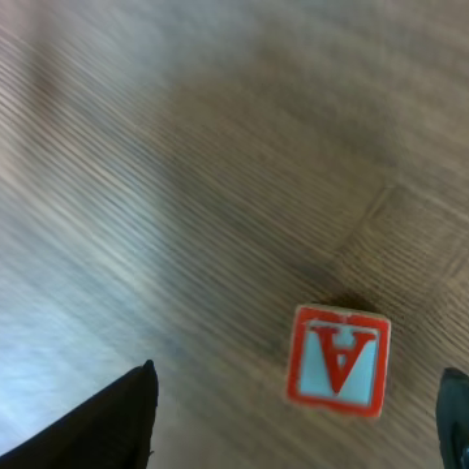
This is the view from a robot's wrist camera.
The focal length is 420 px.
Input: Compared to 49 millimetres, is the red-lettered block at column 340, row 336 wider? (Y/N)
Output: N.
